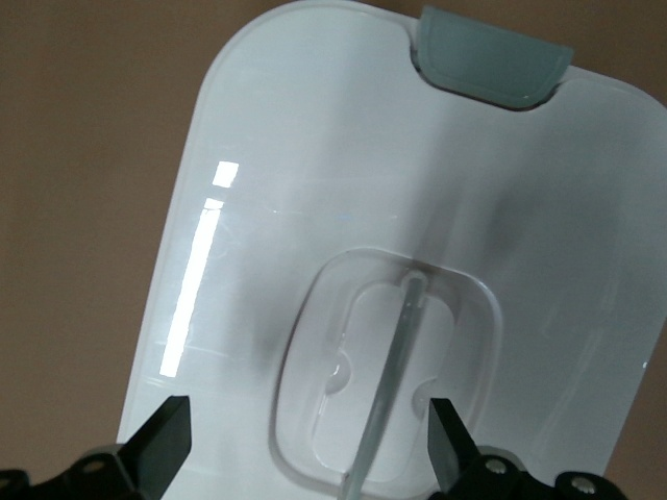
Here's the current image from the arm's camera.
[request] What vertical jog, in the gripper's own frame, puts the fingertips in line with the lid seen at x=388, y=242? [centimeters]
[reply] up: 6.5 centimeters
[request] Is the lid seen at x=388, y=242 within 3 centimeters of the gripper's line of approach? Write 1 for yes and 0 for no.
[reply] 0
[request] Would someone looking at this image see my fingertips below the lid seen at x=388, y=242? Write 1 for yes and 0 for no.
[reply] 1
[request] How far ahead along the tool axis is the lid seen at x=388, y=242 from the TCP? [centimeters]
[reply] 3.3 centimeters
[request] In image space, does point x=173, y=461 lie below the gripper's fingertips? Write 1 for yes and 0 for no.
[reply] 1
